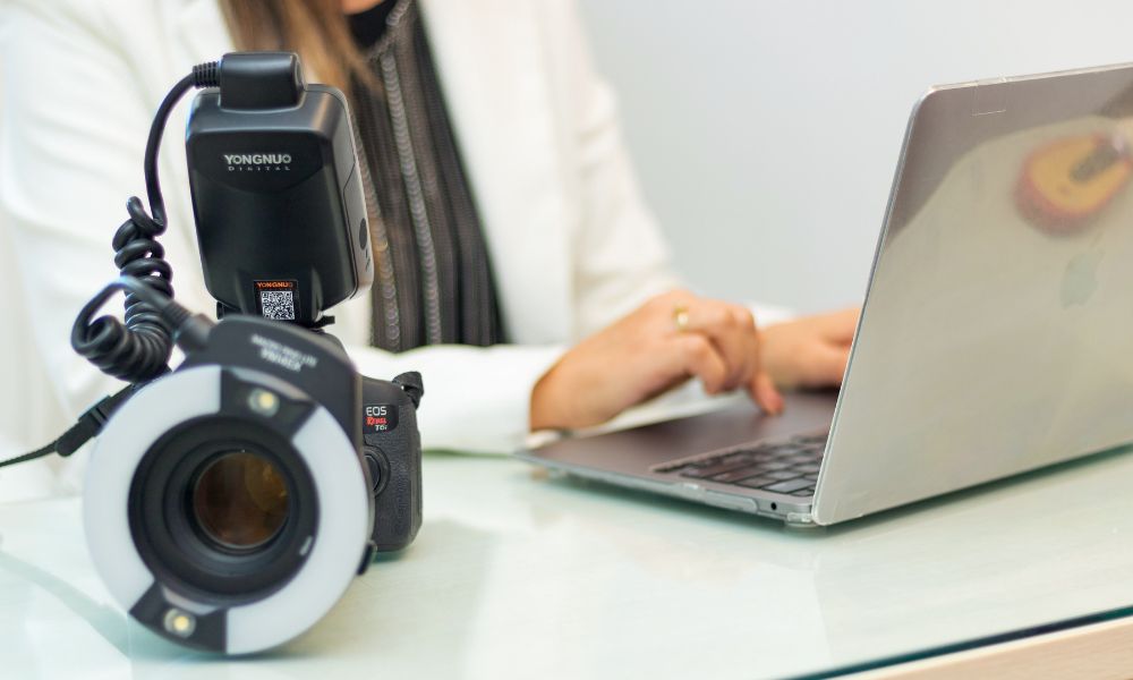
How wide do my fingers need to spread to hold the black flash housing? Roughly is fine. Tell me briefly. Around 7 centimetres, I'd say.
Which is nearer to the camera, would you say: the black flash housing or the laptop keyboard? Tell me briefly. The black flash housing.
how big is the black flash housing lengthwise
Roughly is fine. Answer in a sentence. It comes to about 12 centimetres.
the dslr camera, width
Roughly is fine. Tell me briefly. Maybe 14 centimetres.
the white ring flash diffuser how wide
Roughly is fine. Tell me briefly. Something like 11 centimetres.
